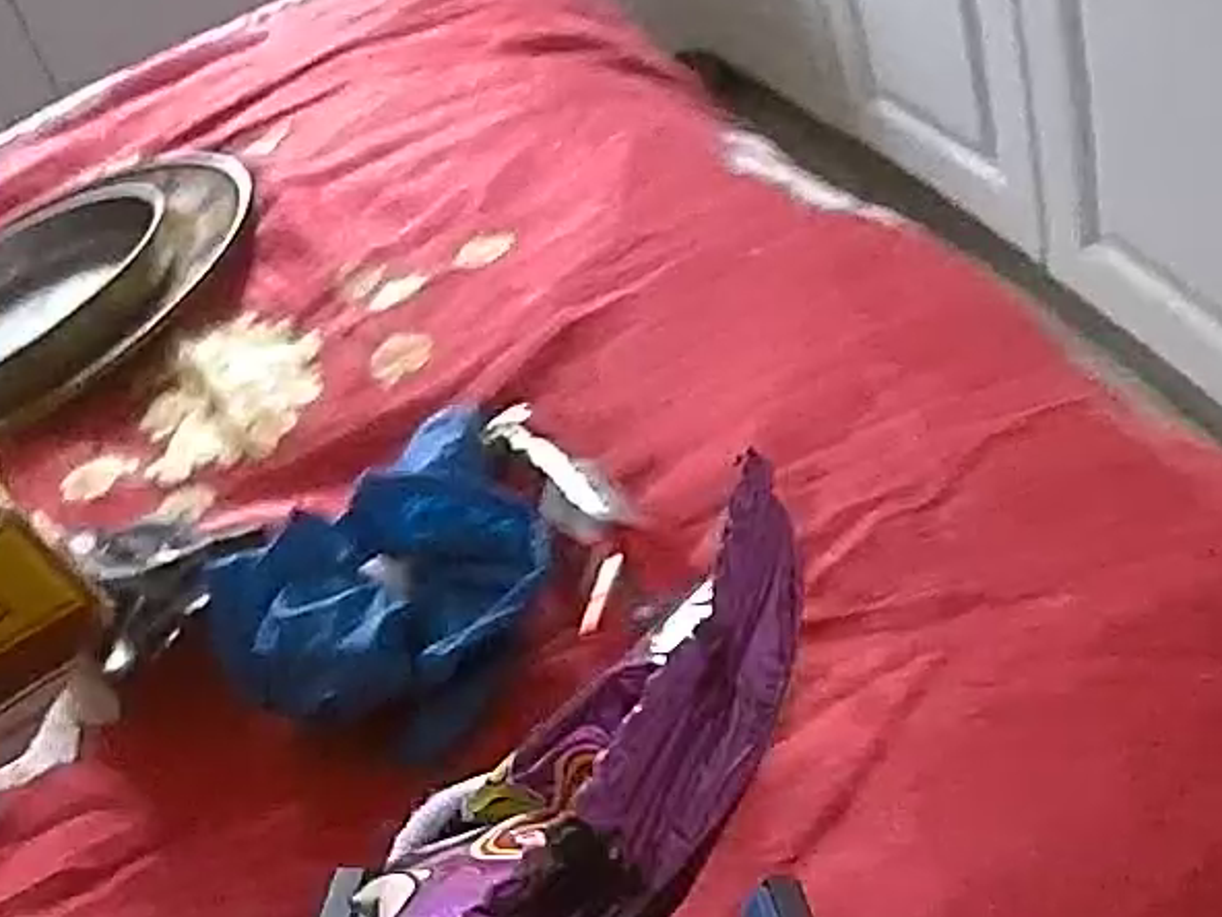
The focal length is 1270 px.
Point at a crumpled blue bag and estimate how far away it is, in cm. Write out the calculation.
Pixel: (372, 589)
Opposite edges: (252, 706), (548, 520)
Size in pixels = sqrt((548 - 252)^2 + (706 - 520)^2) = 350 px
Real size: about 6.9 cm
Depth = focal length * real size / size in pixels = 1270 * 6.9 / 350 = 25.0 cm
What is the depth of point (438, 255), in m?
0.36
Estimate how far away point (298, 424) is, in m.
0.33
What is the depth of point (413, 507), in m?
0.25
